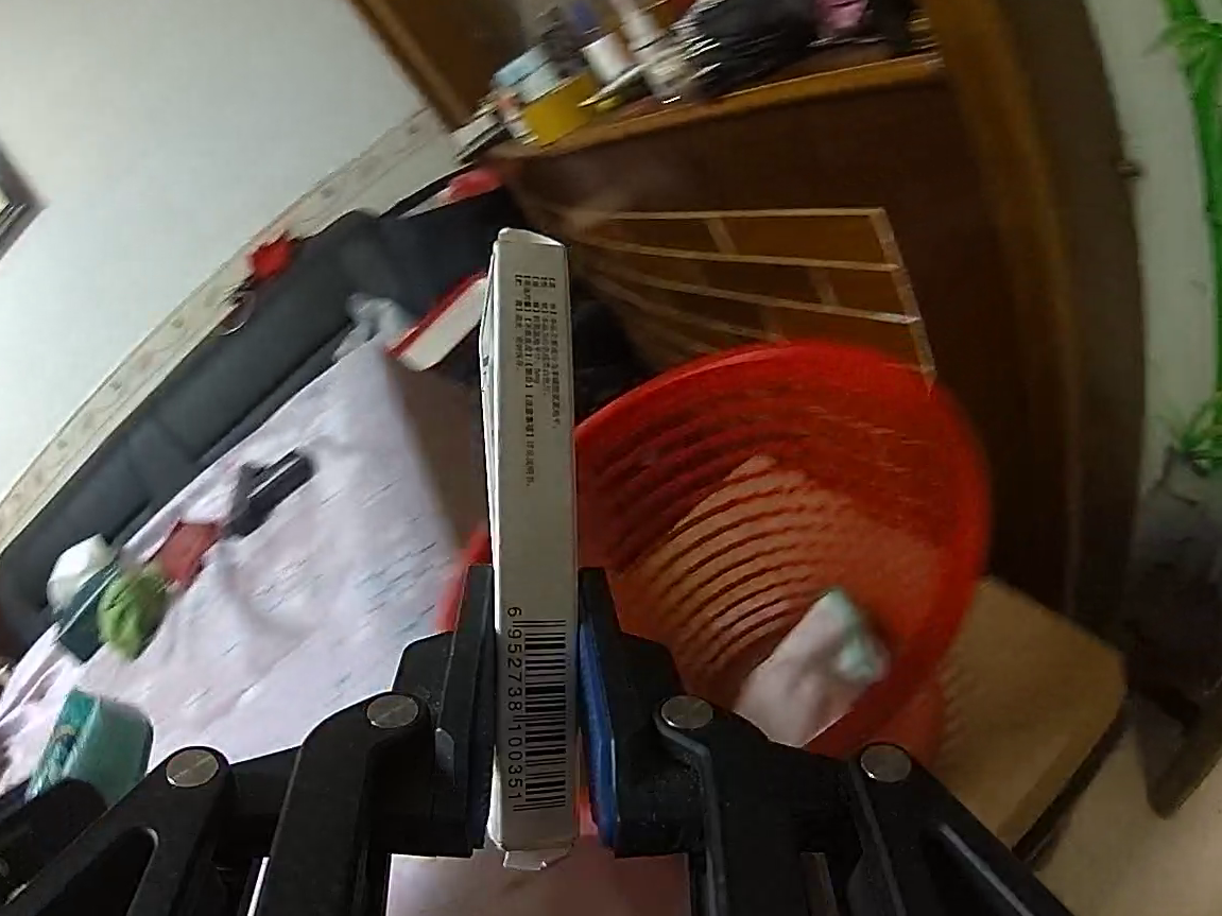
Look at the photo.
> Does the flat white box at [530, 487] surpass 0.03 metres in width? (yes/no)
No
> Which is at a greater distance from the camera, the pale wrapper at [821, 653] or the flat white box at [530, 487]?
The pale wrapper
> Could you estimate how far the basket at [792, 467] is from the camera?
0.30 metres
